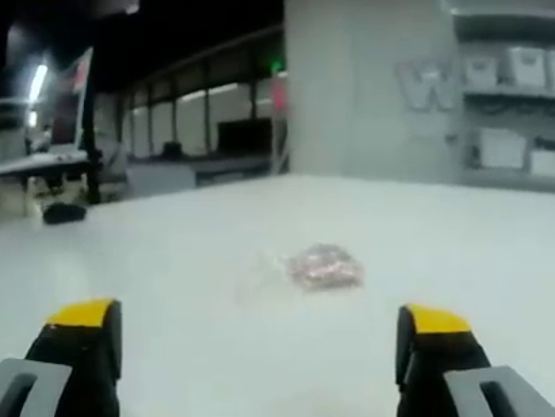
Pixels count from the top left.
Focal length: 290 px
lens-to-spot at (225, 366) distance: 17 centimetres
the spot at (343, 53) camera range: 254 centimetres
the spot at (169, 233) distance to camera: 44 centimetres
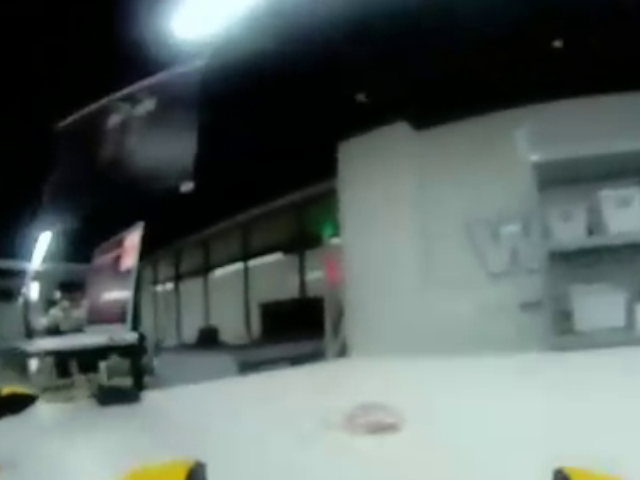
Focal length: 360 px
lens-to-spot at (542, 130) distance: 255 centimetres
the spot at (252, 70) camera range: 295 centimetres
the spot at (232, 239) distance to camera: 491 centimetres
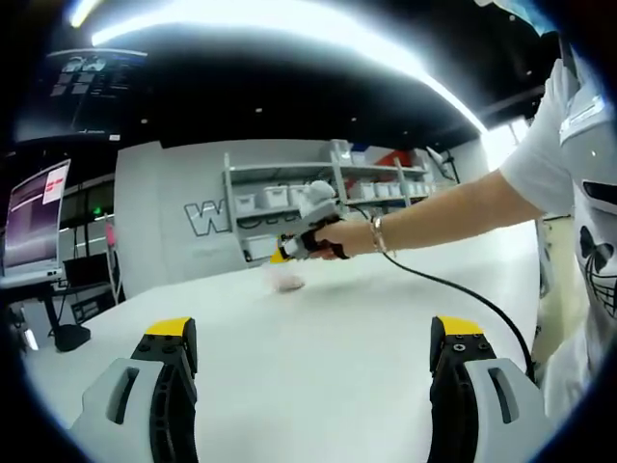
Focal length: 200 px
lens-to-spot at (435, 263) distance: 44 centimetres
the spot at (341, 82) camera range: 241 centimetres
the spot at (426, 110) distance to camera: 305 centimetres
